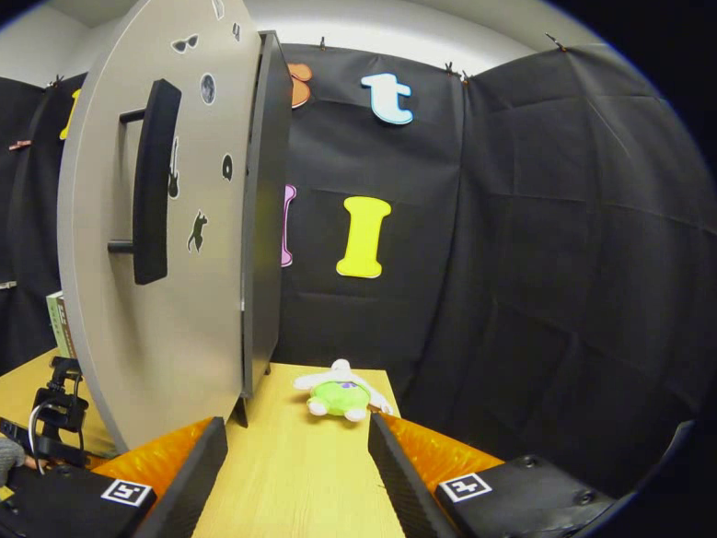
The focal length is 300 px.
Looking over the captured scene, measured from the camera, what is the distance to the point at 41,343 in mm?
503

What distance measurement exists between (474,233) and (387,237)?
0.304 metres

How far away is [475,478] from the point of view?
67 mm

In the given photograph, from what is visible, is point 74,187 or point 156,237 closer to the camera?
point 74,187

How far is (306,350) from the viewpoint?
1.012 metres

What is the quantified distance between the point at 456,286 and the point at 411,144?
1.881 feet

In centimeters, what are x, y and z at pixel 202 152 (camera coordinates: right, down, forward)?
(-14.2, -13.2, 23.7)

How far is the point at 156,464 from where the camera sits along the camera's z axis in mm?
67

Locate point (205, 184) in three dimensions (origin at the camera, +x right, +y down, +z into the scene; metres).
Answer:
(-0.148, -0.099, 0.257)

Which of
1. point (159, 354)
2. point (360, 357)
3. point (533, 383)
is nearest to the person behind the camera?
point (159, 354)

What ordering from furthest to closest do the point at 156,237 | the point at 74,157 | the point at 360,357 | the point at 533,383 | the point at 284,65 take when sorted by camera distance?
1. the point at 360,357
2. the point at 533,383
3. the point at 284,65
4. the point at 156,237
5. the point at 74,157

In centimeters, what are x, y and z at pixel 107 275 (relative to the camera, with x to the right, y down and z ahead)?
(-13.8, 0.2, 12.1)

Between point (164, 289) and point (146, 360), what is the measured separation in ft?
0.214

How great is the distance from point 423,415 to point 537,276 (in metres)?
0.760

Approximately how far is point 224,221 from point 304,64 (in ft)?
2.856

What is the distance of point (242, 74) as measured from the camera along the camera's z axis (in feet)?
1.033

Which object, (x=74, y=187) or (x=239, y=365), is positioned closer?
(x=74, y=187)

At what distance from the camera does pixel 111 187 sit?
116 mm

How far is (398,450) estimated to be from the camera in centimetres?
10.0

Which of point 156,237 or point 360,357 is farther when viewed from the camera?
point 360,357

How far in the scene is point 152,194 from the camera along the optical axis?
0.399ft

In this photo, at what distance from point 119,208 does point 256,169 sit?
32.4 cm

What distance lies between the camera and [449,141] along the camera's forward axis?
959 mm
